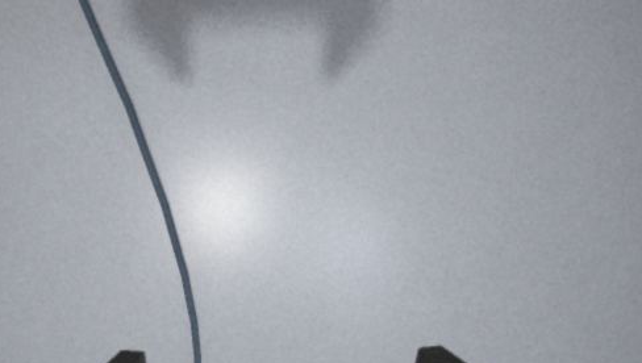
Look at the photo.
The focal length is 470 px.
Prompt: What's the spatial distance between the surface at column 116, row 105 and the surface at column 233, row 211?
A) 33.3 cm
B) 5.1 cm
C) 9.5 cm
D) 17.8 cm
Response: C) 9.5 cm

Prompt: Between the surface at column 83, row 303 and the surface at column 324, row 63, how far is it?
A) 5.7 cm
B) 8.9 cm
C) 14.1 cm
D) 22.1 cm
Response: D) 22.1 cm

Prompt: Depth to the surface at column 520, row 172, please.
A) 19.2 cm
B) 51.9 cm
C) 31.6 cm
D) 85.4 cm
Response: C) 31.6 cm

